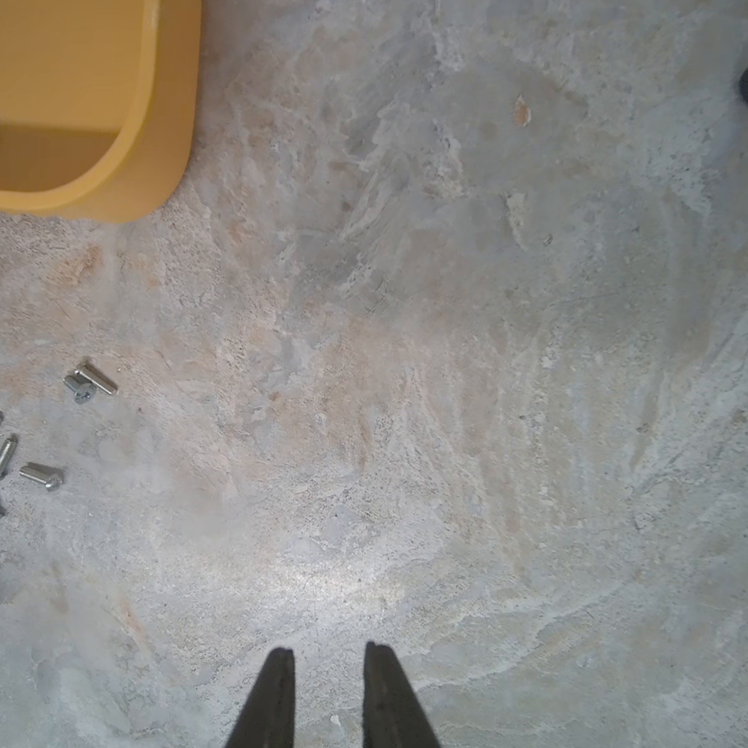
(1) whats the distance to the box at pixel (151, 127) from the gripper fingers
Solution: 17.7 centimetres.
